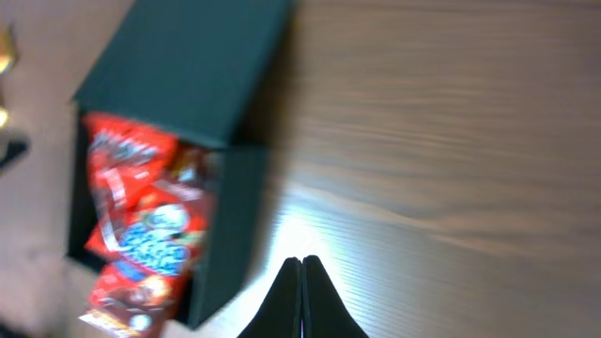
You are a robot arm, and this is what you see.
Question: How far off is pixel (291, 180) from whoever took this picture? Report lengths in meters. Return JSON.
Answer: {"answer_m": 0.317}

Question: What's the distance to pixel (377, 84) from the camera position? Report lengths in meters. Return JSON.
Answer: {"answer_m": 0.275}

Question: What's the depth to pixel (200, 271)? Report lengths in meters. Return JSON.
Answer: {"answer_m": 0.274}

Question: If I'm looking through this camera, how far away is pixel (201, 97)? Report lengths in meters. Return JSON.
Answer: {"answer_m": 0.262}

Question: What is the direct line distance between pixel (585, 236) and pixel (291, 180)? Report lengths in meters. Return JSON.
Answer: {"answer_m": 0.243}

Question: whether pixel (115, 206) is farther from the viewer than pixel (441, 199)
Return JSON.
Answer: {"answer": true}

